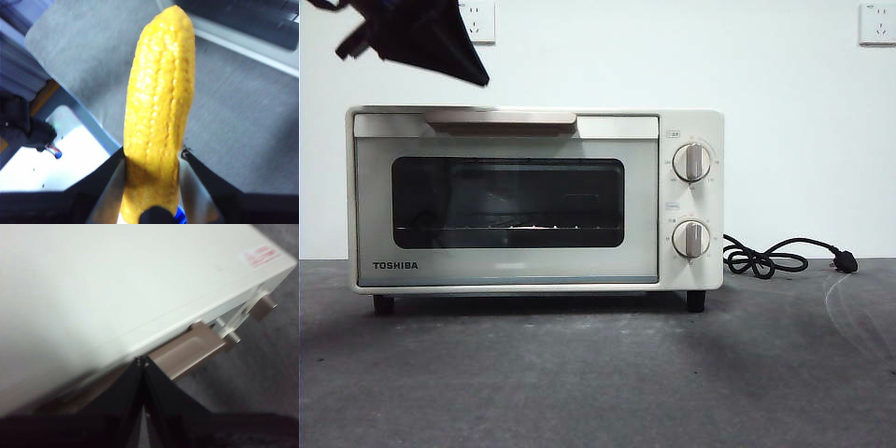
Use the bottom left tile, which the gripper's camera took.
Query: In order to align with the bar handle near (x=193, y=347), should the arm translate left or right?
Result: Right.
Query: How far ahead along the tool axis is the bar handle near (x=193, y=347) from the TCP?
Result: 6.1 cm.
